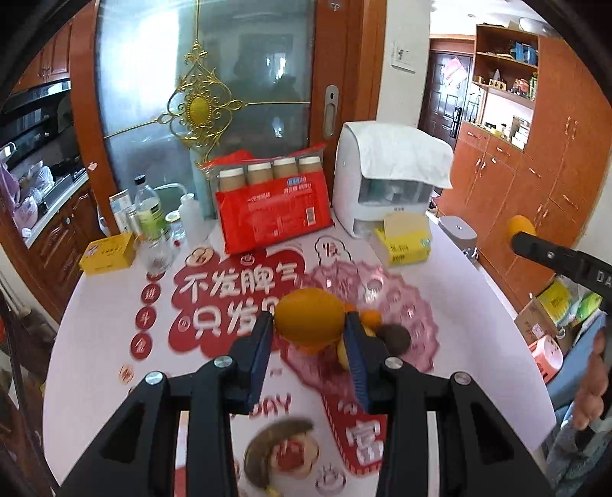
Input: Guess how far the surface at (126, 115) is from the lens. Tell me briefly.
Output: Roughly 408 mm from the viewpoint.
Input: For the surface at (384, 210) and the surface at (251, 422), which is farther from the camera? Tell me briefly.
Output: The surface at (384, 210).
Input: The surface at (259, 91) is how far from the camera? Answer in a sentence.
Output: The surface at (259, 91) sits about 489 mm away.
